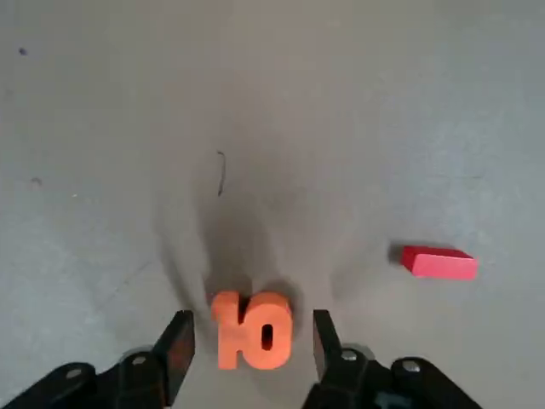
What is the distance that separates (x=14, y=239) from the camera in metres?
0.157

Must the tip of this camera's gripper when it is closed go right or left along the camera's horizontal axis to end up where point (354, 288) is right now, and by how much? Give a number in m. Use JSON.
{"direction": "right", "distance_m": 0.051}

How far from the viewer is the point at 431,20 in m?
0.144

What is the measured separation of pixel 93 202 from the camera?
0.508 ft

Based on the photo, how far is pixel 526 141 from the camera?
15.8cm

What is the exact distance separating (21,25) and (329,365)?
7.00 inches

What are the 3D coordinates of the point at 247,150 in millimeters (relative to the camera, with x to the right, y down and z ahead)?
(-12, -26, 153)

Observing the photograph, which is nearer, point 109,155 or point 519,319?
point 109,155

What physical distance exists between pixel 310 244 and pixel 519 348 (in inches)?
5.35

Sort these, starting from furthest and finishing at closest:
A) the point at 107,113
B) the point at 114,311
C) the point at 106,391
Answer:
1. the point at 114,311
2. the point at 107,113
3. the point at 106,391

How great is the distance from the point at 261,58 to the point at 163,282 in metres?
0.117

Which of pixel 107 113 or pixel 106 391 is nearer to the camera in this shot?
pixel 106 391

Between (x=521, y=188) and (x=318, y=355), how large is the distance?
0.429ft

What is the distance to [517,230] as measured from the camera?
0.168 meters

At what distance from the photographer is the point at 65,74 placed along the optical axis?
14.2 centimetres

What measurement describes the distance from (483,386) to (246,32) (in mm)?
227

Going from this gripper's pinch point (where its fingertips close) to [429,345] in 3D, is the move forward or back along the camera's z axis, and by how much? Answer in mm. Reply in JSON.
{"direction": "forward", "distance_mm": 25}

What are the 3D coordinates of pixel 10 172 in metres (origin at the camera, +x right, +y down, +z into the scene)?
(-0.120, -0.015, 0.150)

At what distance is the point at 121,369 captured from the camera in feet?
0.330

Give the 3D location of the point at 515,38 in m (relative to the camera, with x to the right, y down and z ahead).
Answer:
(0.108, -0.075, 0.147)

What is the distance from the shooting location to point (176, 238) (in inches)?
6.32

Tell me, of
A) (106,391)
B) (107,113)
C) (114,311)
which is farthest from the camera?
(114,311)

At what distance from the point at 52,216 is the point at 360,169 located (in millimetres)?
148

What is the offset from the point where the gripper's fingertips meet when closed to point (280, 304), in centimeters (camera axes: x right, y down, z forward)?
(1.2, -0.7, 0.3)

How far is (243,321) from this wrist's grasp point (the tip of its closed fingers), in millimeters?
9

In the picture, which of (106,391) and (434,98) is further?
(434,98)

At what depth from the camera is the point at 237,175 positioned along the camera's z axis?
15.5cm
